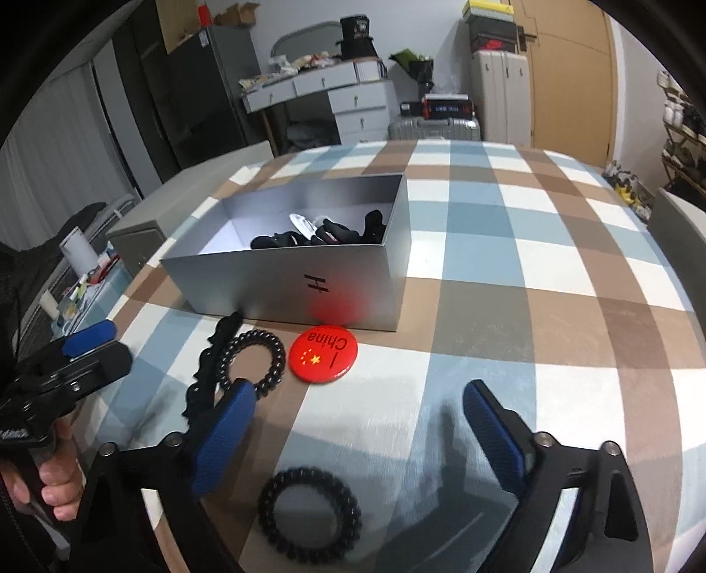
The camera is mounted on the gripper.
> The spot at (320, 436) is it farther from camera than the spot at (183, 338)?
Nope.
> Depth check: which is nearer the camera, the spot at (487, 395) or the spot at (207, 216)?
The spot at (487, 395).
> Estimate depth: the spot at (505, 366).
134 millimetres.
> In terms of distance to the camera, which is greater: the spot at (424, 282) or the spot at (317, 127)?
The spot at (317, 127).
